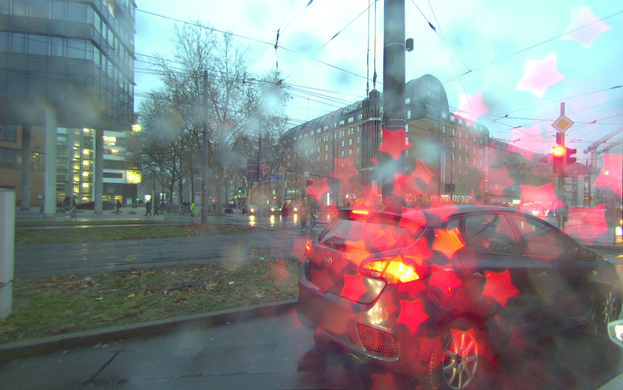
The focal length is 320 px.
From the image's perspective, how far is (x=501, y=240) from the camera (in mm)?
2942

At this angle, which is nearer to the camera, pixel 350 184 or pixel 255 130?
pixel 350 184

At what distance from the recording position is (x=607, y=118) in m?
9.39

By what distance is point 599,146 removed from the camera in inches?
377

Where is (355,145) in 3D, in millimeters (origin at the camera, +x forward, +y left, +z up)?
(6317, -823, 988)

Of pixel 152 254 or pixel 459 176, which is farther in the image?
pixel 459 176

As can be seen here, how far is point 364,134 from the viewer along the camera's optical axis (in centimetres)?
621

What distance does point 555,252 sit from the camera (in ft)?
11.4

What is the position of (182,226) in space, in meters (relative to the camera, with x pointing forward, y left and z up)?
(18.16, 7.47, -1.56)

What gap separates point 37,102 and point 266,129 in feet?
74.5

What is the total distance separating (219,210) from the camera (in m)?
37.1

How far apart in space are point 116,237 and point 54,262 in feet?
17.7

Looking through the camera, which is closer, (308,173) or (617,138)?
(617,138)

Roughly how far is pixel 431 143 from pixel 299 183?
54.8m

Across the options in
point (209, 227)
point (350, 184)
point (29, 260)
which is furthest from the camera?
point (209, 227)

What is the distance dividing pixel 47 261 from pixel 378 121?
28.6 feet

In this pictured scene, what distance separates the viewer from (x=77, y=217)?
25400mm

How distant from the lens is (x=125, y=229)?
1600 centimetres

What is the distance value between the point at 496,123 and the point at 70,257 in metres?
13.8

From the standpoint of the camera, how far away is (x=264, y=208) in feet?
127

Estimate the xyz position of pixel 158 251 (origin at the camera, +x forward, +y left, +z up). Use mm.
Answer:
(9685, 4709, -1585)

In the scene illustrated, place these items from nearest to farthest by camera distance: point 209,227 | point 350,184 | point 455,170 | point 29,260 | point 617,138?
point 350,184 → point 29,260 → point 617,138 → point 209,227 → point 455,170

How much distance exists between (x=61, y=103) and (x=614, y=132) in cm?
3870
